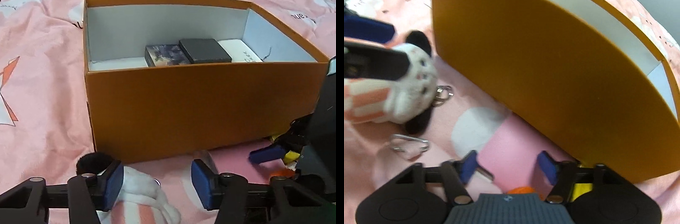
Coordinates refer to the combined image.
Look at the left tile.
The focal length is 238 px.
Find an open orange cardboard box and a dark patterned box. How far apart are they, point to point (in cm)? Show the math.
Open orange cardboard box: at (198, 106), depth: about 21.2 cm
Dark patterned box: at (161, 55), depth: about 35.1 cm
Gap in the image plane: about 8.5 cm
Depth gap = 35.1 - 21.2 = 13.9 cm
Distance = sqrt(gap in the image plane^2 + depth gap^2) = sqrt(8.5^2 + 13.9^2) = 16.3 cm
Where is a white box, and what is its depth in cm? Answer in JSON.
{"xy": [240, 50], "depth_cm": 38.3}
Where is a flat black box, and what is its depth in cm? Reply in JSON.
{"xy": [203, 50], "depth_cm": 36.1}
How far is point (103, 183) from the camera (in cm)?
10.1
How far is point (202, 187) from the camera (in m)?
0.113
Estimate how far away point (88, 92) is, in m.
0.172
